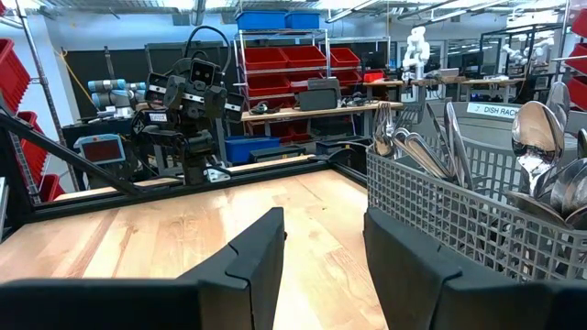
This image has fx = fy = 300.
- end effector tip to the basket at (533,250) distance: 23.1 centimeters
